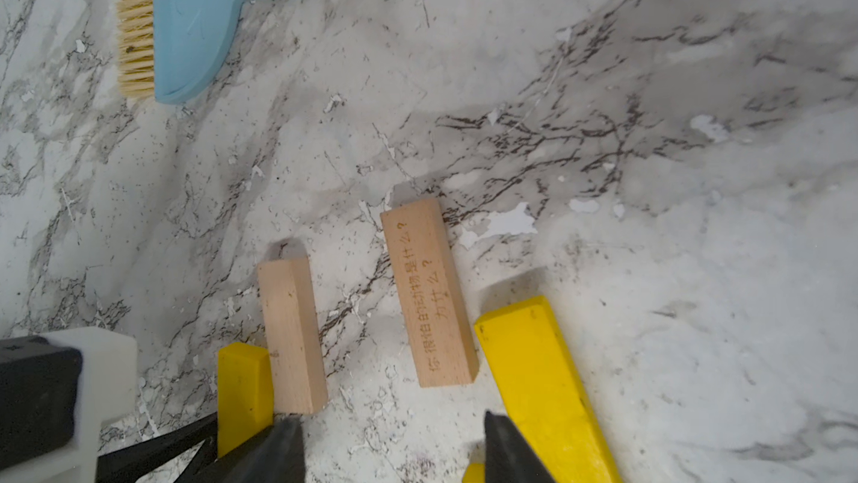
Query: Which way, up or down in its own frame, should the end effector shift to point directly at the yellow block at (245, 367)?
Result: Down.
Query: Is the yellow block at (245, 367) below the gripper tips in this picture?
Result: No.
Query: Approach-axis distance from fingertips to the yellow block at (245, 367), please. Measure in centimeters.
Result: 9.6 cm.
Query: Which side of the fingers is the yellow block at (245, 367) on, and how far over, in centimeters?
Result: 7.5 cm to the left.
